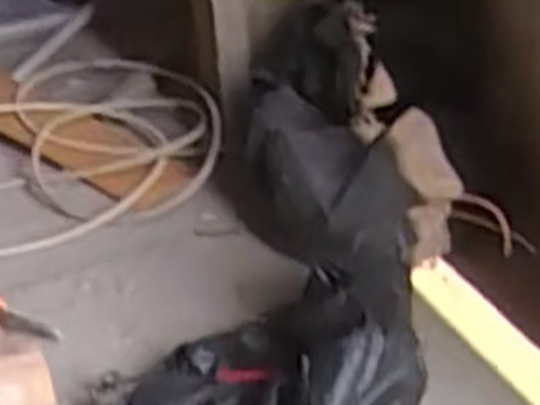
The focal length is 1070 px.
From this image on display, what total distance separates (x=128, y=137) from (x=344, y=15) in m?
0.352

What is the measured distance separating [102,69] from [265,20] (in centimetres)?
33.4

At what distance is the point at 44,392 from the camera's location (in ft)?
2.591

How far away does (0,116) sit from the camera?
1315 millimetres

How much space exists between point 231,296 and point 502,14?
1.188 feet

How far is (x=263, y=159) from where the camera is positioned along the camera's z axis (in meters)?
1.089

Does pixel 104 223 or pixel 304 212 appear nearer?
pixel 304 212

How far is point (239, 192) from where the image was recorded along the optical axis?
44.12 inches

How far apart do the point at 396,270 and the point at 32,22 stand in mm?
848

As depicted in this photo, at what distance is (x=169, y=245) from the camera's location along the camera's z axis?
1.119m

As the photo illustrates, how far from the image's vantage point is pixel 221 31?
1182mm

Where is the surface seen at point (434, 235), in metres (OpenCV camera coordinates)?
(0.152, 0.030, 0.993)

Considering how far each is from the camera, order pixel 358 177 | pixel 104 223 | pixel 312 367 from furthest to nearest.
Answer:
pixel 104 223 → pixel 358 177 → pixel 312 367

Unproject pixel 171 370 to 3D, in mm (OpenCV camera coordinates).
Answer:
(-84, 142, 901)

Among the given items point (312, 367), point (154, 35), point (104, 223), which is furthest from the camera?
point (154, 35)

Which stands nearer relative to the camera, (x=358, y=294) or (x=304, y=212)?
(x=358, y=294)

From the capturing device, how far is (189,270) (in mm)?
1076

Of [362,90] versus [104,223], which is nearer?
[362,90]

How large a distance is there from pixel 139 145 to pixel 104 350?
0.310 meters

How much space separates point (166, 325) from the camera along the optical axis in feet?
3.339

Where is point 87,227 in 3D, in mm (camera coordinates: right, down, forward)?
(-194, 27, 1148)

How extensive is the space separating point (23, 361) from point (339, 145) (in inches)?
15.21

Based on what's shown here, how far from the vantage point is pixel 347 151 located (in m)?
1.022
